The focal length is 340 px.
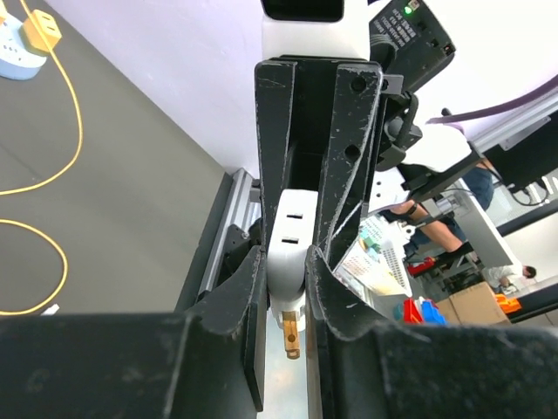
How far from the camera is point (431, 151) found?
1.394ft

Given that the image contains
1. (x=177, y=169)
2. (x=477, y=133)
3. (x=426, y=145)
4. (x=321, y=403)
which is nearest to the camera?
(x=321, y=403)

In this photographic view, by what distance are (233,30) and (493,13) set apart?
1.641 ft

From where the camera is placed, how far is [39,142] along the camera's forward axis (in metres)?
0.449

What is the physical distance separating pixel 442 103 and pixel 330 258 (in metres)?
0.707

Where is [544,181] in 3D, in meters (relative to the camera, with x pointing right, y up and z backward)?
(0.651, 0.072, -0.840)

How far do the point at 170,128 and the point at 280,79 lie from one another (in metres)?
0.601

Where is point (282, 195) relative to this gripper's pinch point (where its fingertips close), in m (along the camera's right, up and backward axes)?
(-0.001, 0.026, -0.012)

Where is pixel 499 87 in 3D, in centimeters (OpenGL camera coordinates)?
(47.0, 26.6, -73.3)

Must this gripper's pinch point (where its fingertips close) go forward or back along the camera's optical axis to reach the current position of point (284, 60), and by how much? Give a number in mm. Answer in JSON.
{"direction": "forward", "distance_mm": 22}

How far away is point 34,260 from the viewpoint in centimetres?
37.1

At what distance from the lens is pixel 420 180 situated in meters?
0.524

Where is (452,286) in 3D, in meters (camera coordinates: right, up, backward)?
(2.226, -1.010, -4.465)

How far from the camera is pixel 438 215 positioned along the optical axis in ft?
3.442

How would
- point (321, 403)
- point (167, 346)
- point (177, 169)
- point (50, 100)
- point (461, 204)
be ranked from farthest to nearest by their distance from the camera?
point (461, 204), point (177, 169), point (50, 100), point (321, 403), point (167, 346)

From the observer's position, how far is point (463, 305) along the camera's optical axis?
3.788m

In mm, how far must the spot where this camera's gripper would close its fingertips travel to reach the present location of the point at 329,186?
40

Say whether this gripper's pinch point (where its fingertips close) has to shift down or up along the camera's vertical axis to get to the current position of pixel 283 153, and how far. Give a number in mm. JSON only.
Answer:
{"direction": "up", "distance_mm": 47}

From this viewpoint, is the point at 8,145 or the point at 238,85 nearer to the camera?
the point at 8,145

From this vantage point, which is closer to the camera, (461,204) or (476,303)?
(461,204)

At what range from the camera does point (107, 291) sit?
419mm

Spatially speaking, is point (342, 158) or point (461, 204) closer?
point (342, 158)

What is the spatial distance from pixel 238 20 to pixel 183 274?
0.490m

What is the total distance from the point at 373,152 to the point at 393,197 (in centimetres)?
34.7

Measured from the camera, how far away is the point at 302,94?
0.173 m

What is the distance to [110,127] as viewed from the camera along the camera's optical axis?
570mm

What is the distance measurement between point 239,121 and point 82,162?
14.93 inches
